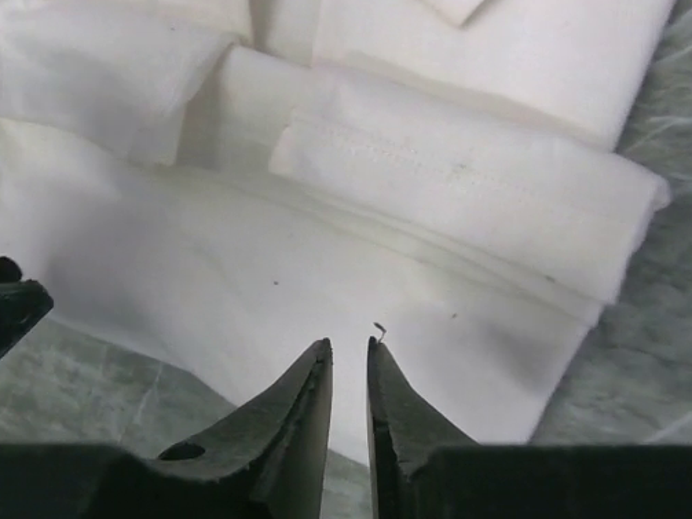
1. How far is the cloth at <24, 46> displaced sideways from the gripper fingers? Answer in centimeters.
12.4 cm left.
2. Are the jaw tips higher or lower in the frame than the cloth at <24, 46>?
Lower.
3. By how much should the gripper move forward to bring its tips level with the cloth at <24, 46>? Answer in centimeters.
11.5 cm.
